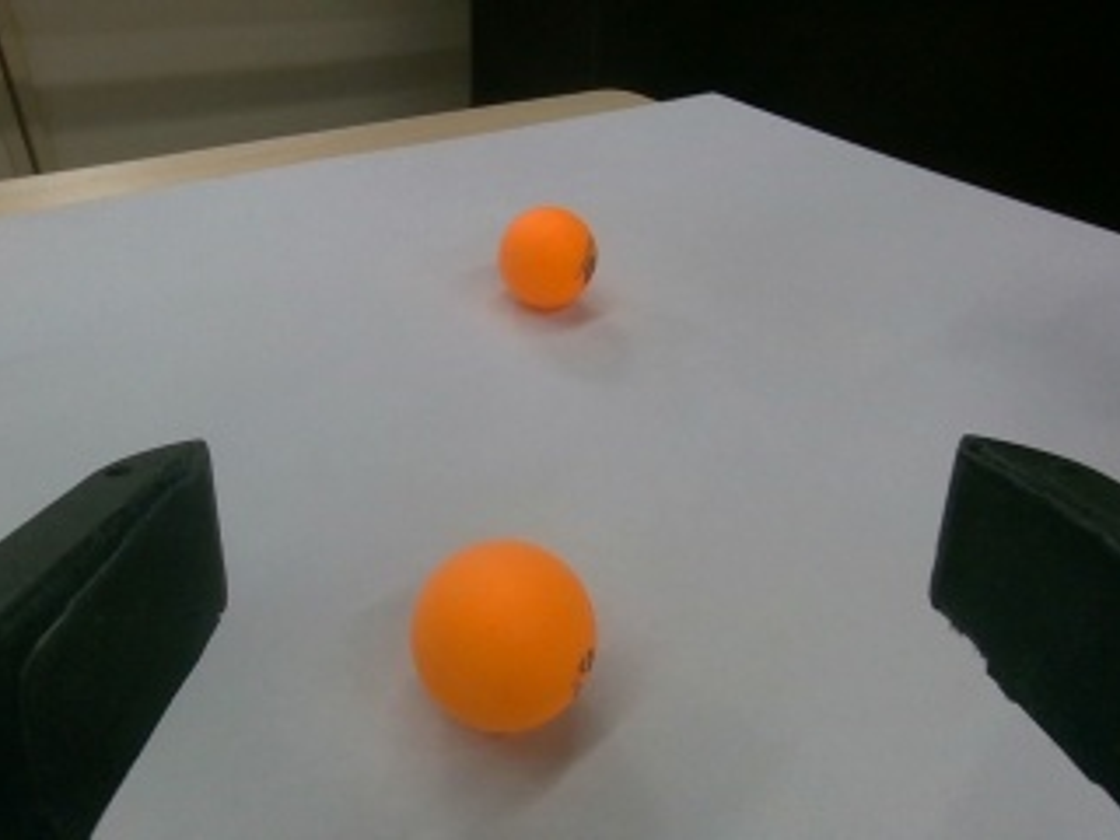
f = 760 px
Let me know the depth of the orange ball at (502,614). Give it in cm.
Looks like 15.0 cm.
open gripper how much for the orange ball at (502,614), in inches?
Around 1.5 in, I'd say.
